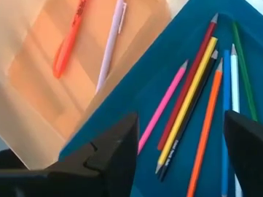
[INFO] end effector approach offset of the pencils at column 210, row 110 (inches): 5.4
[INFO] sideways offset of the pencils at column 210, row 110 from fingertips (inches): right 1.9
